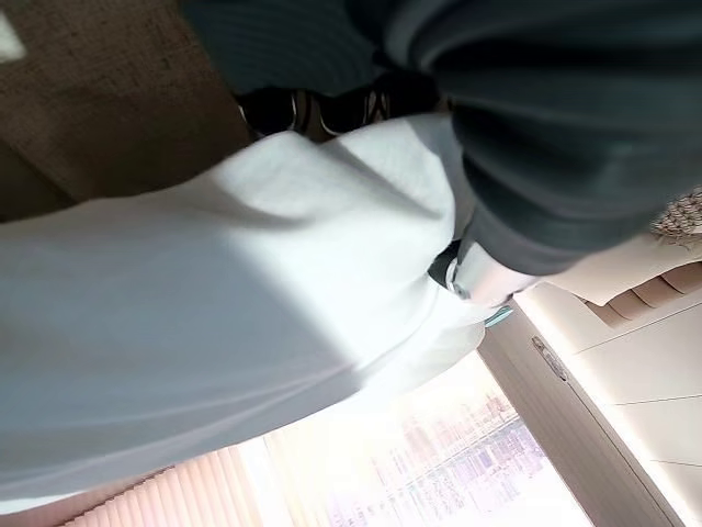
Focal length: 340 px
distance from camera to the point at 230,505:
5 ft
